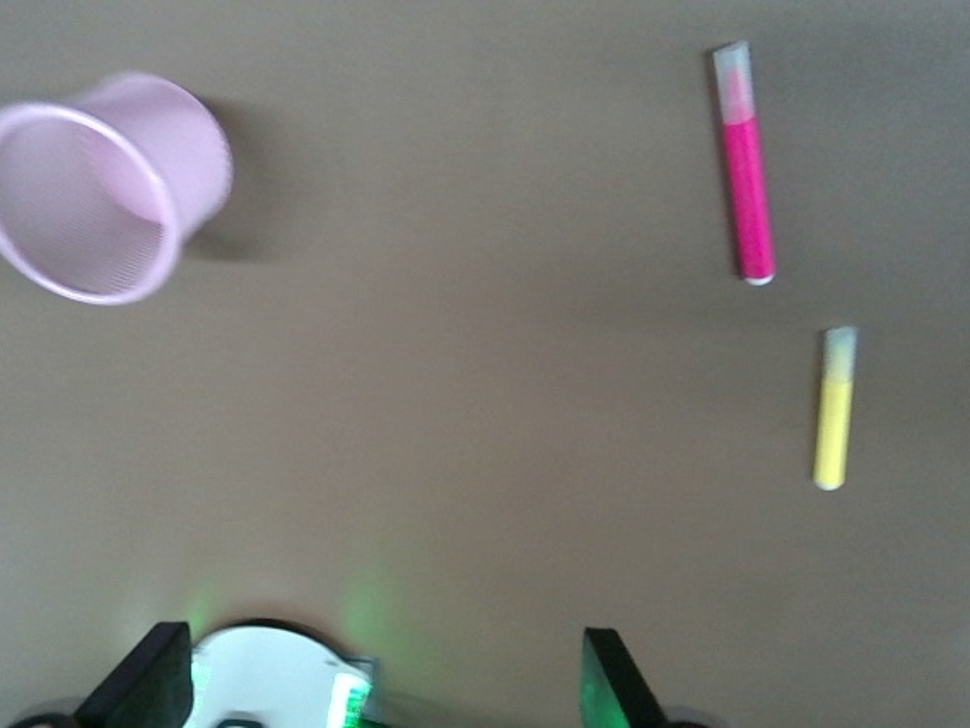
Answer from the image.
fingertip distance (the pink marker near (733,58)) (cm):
32.7
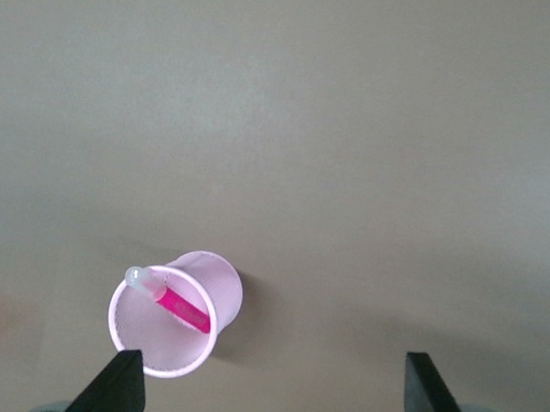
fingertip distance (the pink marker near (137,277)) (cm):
20.0
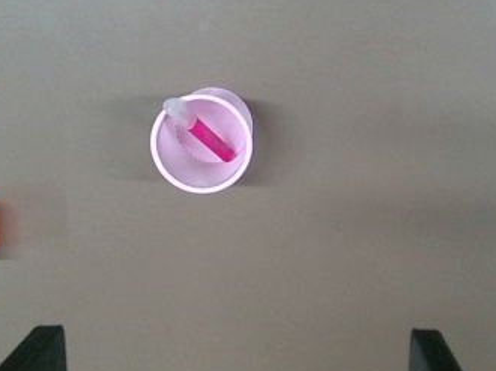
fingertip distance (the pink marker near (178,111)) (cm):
35.5
